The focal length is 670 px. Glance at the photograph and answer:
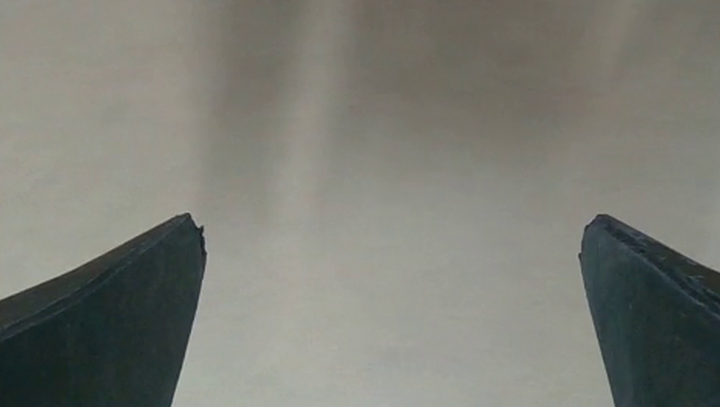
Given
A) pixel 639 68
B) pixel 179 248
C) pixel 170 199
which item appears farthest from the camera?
pixel 170 199

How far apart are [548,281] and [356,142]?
6.9cm

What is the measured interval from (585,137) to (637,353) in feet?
0.246

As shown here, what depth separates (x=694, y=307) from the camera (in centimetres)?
9.2

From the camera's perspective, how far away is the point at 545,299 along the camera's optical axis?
0.647ft

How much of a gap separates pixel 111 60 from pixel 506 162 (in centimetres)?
11.6

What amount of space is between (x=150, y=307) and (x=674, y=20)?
0.136 m

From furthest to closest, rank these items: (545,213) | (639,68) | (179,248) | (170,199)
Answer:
(170,199)
(545,213)
(639,68)
(179,248)

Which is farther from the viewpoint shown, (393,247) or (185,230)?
(393,247)

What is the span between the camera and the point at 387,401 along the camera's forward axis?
22.3 cm

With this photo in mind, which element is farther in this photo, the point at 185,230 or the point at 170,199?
the point at 170,199

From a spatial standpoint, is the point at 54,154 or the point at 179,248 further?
the point at 54,154

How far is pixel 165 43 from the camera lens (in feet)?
0.615

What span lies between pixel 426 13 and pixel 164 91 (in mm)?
79

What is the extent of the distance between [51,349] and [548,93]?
0.428 ft

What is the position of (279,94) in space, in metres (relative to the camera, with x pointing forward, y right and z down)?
(0.187, -0.022, -0.031)

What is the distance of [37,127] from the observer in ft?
0.679

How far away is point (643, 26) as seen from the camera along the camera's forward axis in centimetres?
16.0

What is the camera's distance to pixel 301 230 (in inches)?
7.99

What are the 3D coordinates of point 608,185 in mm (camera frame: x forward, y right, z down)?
(179, 68, -5)

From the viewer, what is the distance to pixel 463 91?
6.92 inches

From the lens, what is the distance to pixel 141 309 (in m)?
0.118

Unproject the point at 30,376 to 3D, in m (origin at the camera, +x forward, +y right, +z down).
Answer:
(0.084, -0.040, 0.021)
